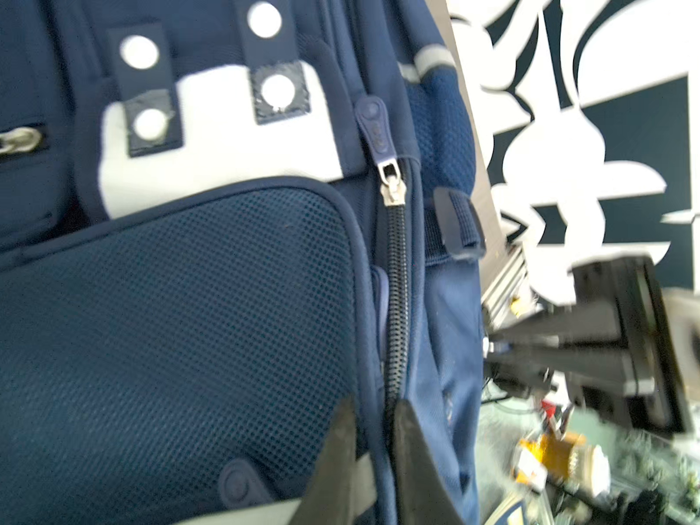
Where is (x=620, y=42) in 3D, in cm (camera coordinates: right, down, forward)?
(42.1, -32.0, 41.6)

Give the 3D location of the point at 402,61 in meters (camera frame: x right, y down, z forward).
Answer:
(0.028, -0.099, 0.149)

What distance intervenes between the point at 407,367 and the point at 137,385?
0.299 feet

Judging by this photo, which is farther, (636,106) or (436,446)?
(636,106)

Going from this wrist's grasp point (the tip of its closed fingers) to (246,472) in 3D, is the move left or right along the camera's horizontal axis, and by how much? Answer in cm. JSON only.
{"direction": "left", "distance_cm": 3.6}

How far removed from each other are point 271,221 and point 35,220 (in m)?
0.09

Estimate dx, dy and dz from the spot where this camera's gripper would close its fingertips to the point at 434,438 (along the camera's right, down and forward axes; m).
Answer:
(0.026, 0.014, 0.016)

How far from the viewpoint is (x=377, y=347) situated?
0.09 m

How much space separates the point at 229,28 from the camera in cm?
12.1

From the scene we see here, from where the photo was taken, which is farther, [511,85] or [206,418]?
[511,85]

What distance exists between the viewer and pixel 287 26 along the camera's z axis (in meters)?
0.12

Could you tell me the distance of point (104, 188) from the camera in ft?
0.37

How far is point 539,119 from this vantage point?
21.23 inches

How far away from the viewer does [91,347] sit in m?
0.11

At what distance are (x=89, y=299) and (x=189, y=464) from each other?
0.06 m

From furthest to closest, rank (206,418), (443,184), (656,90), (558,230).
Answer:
(558,230)
(656,90)
(443,184)
(206,418)

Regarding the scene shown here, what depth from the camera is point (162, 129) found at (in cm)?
11.3

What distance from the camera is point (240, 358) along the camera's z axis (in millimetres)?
102

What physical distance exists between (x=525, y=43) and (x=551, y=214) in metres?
0.32

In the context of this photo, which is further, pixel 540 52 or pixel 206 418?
pixel 540 52

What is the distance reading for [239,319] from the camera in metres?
0.10

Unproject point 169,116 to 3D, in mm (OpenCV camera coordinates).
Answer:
(-67, -51, 113)

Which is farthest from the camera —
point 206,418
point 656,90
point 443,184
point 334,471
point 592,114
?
point 592,114

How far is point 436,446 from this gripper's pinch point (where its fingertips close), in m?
0.04

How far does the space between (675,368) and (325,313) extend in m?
0.18

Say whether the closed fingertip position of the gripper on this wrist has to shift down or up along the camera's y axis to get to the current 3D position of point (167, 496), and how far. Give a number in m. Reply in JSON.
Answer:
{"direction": "down", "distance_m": 0.023}
